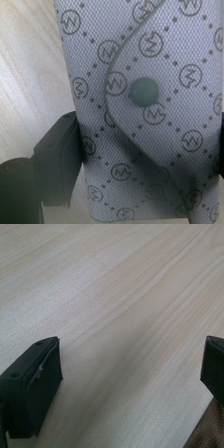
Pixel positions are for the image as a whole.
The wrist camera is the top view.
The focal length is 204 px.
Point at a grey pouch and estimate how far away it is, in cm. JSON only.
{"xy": [146, 84], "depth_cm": 6.1}
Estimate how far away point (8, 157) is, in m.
0.116
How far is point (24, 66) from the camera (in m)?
0.102
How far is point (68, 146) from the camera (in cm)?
7.0
